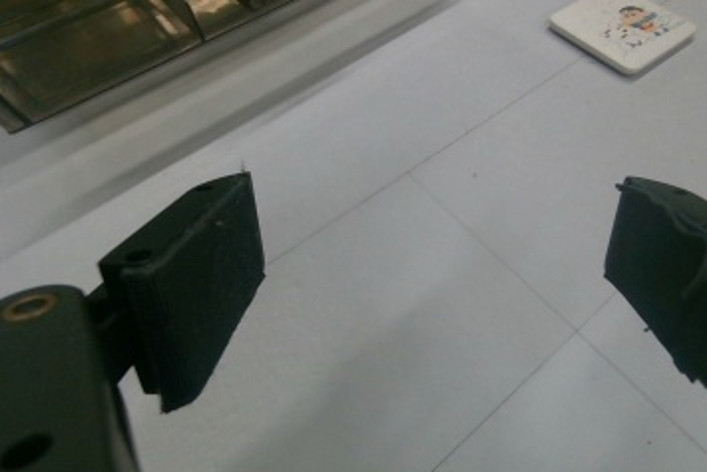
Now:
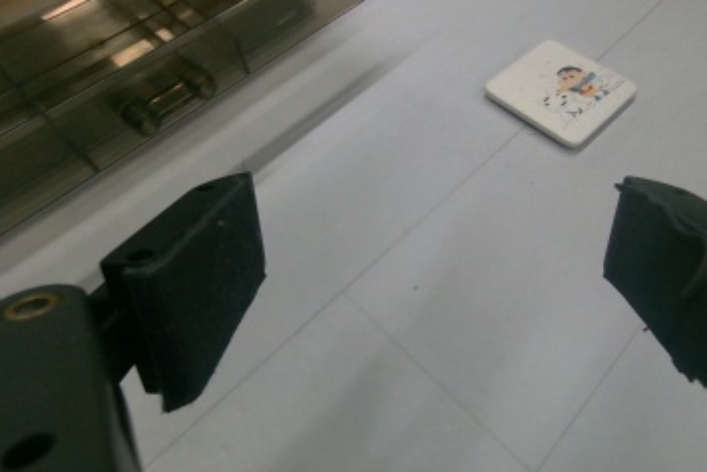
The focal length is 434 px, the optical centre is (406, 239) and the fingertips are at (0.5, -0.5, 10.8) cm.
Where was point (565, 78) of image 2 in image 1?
[627, 16]
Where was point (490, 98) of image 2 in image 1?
[553, 29]
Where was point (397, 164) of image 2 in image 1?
[462, 76]
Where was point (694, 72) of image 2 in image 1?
out of view
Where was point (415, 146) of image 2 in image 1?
[480, 63]
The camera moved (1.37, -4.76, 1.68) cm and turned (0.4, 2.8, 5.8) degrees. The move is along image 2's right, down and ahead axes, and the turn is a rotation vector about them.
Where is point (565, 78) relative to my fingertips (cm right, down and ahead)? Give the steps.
Match in image 1: (627, 16)
Lens distortion: small
With the camera's turn undone = (627, 16) rotated by (-0.4, -2.8, -5.8) degrees = (578, 5)
Shift in y = 5 − 78 = -73 px
Pixels from centre = 5 − 239 = -234 px
Depth = (focal length × move down − pixels from centre × move ahead) ÷ shift = (434 × (-4.76) − (-234) × 1.68) ÷ (-73) = (-2065.84 − (-393.12)) ÷ (-73) = -1672.72 ÷ (-73) = 22.9 cm
Right of the camera = (x − centre x) × depth ÷ focal length = (565 − 406) × 22.9 ÷ 434 = 8.4 cm
Down from the camera = (y − centre y) × depth ÷ focal length = (78 − 239) × 22.9 ÷ 434 = -8.5 cm
Offset = (right, down, depth) − fingertips = (8.4, -8.5, 22.9) − (0.5, -0.5, 10.8) = (7.9, -8.0, 12.1) cm
Is that point where the fingertips would close? no
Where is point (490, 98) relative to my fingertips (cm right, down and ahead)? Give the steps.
Match in image 1: (553, 29)
Lens distortion: small
With the camera's turn undone = (553, 29) rotated by (-0.4, -2.8, -5.8) degrees = (508, 23)
Shift in y = 23 − 98 = -75 px
Pixels from centre = 23 − 239 = -216 px
Depth = (focal length × move down − pixels from centre × move ahead) ÷ shift = (434 × (-4.76) − (-216) × 1.68) ÷ (-75) = (-2065.84 − (-362.88)) ÷ (-75) = -1702.96 ÷ (-75) = 22.7 cm
Right of the camera = (x − centre x) × depth ÷ focal length = (490 − 406) × 22.7 ÷ 434 = 4.4 cm
Down from the camera = (y − centre y) × depth ÷ focal length = (98 − 239) × 22.7 ÷ 434 = -7.4 cm
Offset = (right, down, depth) − fingertips = (4.4, -7.4, 22.7) − (0.5, -0.5, 10.8) = (3.9, -6.9, 11.9) cm
Is that point where the fingertips would close? no
